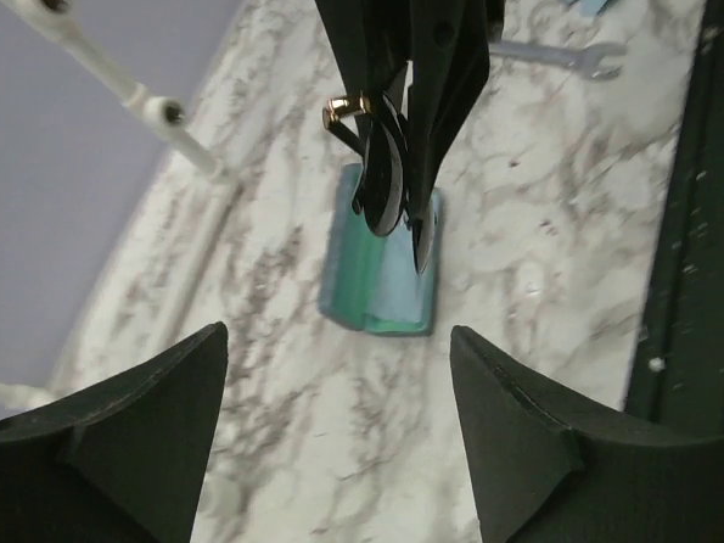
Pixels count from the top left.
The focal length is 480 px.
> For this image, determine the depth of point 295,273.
57 cm
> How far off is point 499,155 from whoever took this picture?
51 cm
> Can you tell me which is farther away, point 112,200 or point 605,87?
point 112,200
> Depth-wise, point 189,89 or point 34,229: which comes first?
point 34,229
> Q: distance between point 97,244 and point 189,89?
31 cm
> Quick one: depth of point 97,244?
74 cm
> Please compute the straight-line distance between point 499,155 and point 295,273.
26 cm
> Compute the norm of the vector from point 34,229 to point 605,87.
74 cm
